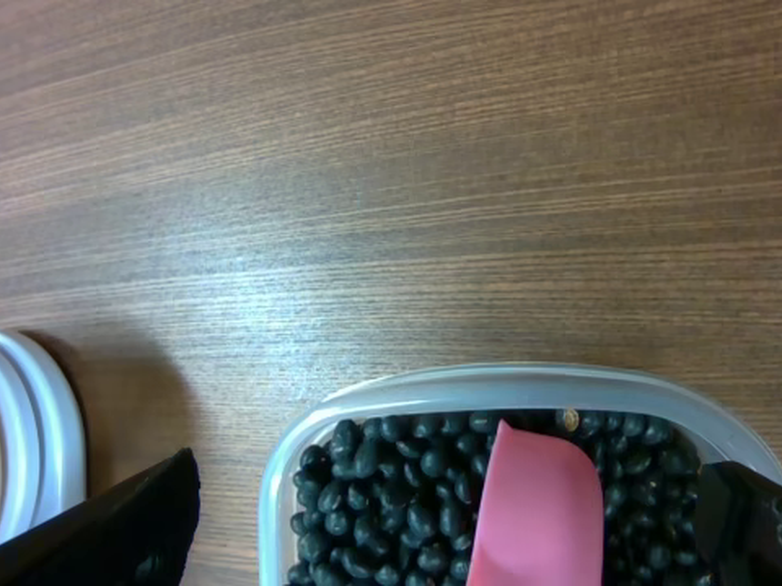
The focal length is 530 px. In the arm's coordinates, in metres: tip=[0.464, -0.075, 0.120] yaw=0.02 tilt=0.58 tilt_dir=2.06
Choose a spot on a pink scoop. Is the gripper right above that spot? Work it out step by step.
Pink scoop: at (535, 505)
Where the gripper would land: (528, 419)
Offset right in the image ≈ 0.006 m
Offset up in the image ≈ -0.022 m
Image right, in the arm's axes = (cos(yaw), sin(yaw)) = (cos(0.02), sin(0.02)) = (1.000, 0.020)
Image up, in the arm's axes = (-sin(yaw), cos(yaw)) = (-0.020, 1.000)
Move = offset right × image right + offset up × image up = 0.006 × (1.000, 0.020) + (-0.022) × (-0.020, 1.000) = (0.006, -0.022) m
Goal = tip + move = (0.464, -0.075) + (0.006, -0.022) = (0.470, -0.097) m
Distance to move = √(0.006² + (-0.022)²) = 0.023 m
Lined up (within 0.02 m)? 0.023 ≥ 0.02, so no
